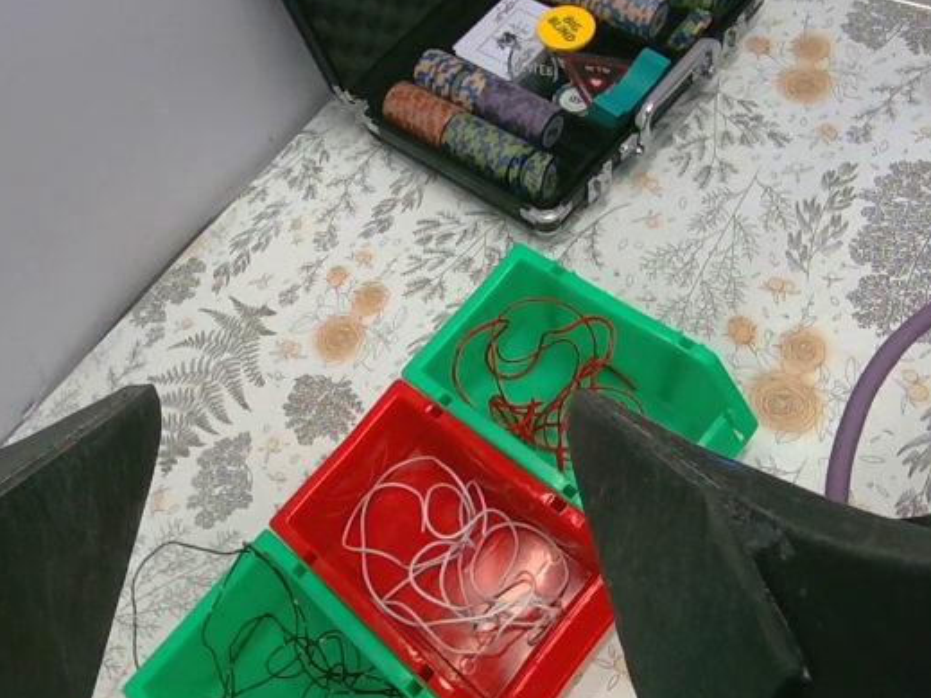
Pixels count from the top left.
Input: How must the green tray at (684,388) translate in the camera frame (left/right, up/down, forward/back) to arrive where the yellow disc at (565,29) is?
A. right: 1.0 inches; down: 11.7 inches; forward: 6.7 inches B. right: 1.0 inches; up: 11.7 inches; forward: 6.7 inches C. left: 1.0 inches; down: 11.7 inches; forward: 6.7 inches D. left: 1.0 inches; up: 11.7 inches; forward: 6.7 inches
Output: D
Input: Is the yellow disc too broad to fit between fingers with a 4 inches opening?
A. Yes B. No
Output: B
